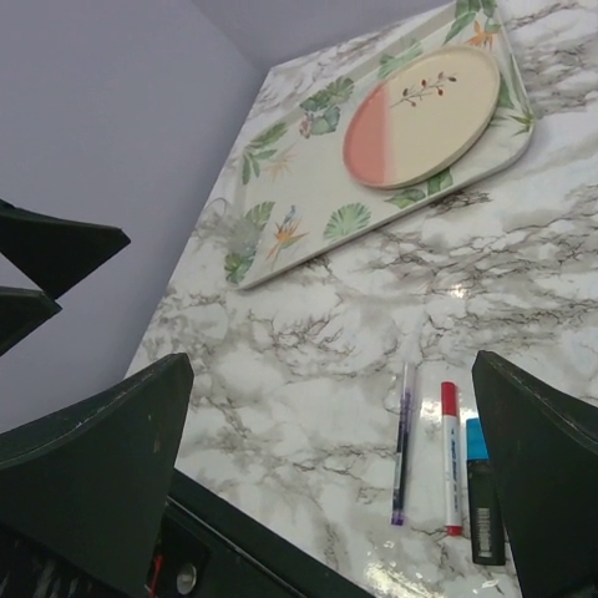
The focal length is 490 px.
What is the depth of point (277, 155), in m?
0.772
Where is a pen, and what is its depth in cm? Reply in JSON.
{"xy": [451, 441], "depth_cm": 40.5}
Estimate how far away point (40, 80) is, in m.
0.697
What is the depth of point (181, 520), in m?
0.567
